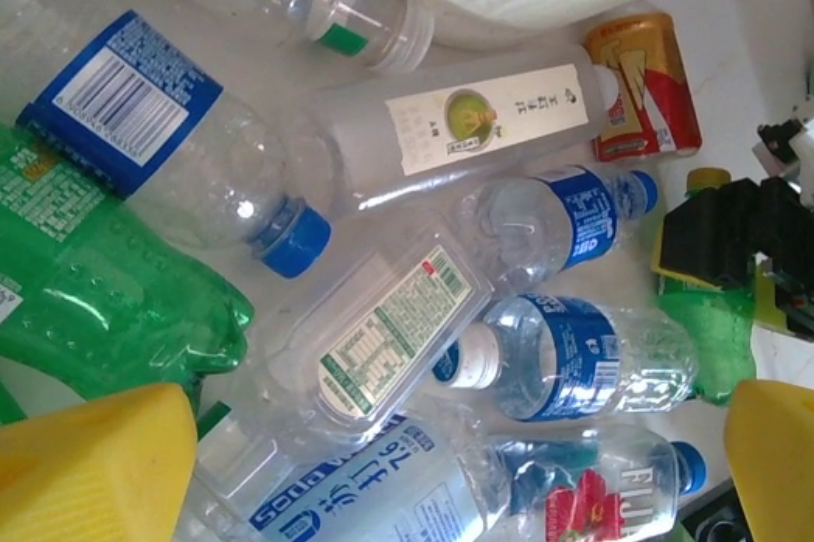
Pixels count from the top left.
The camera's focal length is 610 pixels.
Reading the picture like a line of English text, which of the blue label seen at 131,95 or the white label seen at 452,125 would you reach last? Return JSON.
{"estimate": "the white label"}

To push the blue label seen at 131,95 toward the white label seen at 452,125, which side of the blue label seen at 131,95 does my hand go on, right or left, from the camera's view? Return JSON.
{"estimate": "left"}

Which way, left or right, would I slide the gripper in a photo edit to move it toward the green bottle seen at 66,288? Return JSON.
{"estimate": "left"}

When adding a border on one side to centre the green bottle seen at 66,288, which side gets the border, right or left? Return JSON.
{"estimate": "left"}

